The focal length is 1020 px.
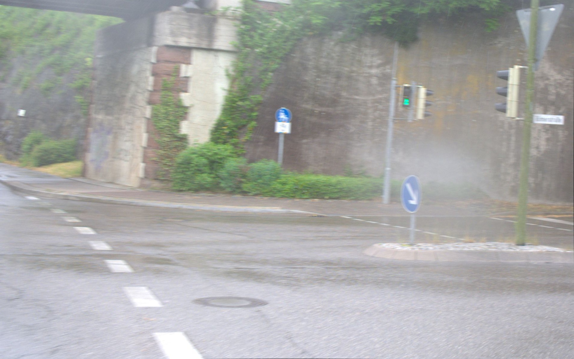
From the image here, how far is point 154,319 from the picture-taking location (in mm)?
9773

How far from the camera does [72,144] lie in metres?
45.9

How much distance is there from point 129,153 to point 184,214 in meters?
10.4

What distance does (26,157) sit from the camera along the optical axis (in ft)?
166

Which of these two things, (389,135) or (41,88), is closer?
(389,135)

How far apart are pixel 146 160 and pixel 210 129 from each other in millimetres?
2358

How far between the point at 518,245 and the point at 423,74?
1274 centimetres

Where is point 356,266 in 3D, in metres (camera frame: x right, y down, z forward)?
(1.03, 1.31, 14.84)

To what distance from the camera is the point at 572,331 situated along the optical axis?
9793 millimetres

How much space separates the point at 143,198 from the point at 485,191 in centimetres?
948

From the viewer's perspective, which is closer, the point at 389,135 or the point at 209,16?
the point at 389,135

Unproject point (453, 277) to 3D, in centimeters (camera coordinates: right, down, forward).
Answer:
(233, 140, 1417)

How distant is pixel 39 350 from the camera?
26.9 feet

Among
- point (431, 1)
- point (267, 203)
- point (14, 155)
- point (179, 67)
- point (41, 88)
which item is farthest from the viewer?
point (14, 155)

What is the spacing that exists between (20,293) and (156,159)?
2031cm

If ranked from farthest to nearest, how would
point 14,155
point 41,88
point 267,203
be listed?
point 14,155, point 41,88, point 267,203

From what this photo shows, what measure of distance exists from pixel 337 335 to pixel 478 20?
70.7 ft

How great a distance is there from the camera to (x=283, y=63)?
31.2m

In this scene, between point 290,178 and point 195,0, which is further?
point 195,0

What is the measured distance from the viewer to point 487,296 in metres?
12.2

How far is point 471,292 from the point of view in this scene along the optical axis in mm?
12680

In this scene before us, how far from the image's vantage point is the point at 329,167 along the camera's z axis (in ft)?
98.6

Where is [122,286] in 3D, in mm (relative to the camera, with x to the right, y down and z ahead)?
(-1963, 1323, 12348)
